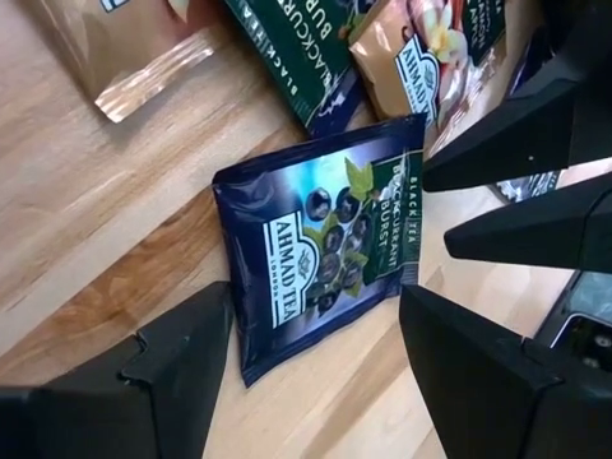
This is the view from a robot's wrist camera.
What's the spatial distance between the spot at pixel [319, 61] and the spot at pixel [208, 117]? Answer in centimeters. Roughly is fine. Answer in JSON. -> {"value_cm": 3}
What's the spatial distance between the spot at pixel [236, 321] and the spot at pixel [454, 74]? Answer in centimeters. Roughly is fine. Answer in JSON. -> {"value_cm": 10}
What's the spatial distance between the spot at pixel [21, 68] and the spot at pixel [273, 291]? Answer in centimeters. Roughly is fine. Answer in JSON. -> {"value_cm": 7}
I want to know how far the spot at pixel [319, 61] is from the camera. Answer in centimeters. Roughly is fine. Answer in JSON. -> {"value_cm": 10}
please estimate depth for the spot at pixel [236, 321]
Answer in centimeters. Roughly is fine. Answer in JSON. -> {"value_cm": 11}
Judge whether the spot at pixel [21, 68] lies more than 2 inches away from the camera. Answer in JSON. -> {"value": true}
